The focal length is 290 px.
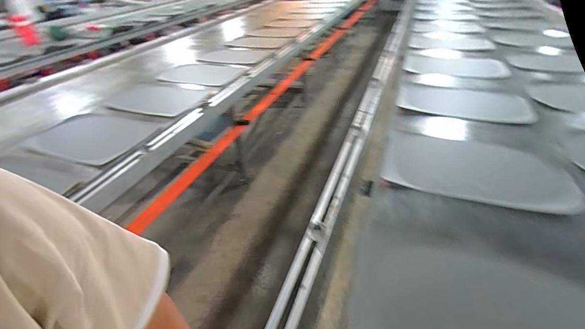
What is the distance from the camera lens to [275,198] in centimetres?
215.2

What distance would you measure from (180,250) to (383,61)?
5.560ft

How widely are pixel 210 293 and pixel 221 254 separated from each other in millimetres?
230

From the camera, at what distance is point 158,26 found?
229.7 cm

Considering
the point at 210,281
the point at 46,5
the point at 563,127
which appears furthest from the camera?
the point at 46,5

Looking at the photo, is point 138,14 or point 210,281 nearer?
point 210,281

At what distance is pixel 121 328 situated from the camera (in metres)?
0.239

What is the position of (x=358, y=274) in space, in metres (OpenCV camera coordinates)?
(0.149, 0.247, 0.641)

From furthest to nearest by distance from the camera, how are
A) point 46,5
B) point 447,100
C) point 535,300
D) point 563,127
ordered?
point 46,5 > point 447,100 > point 563,127 > point 535,300

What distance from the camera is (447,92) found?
1.383 m

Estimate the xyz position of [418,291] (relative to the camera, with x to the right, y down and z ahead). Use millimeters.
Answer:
(267, 268, 605)

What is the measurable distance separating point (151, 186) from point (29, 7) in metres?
1.502

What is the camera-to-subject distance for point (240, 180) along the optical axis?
88.52 inches

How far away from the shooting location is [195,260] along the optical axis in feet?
5.580

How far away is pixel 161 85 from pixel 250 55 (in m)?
0.711

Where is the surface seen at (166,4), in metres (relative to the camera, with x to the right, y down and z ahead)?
(-0.963, -1.222, 2.178)

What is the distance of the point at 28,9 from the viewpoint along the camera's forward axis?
2021mm

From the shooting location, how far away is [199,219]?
66.86 inches

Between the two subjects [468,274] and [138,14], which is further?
[138,14]

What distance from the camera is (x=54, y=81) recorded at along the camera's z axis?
1489 mm

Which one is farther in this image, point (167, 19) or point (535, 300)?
point (167, 19)

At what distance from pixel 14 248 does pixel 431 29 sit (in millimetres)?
2790

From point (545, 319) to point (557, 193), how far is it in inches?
15.48
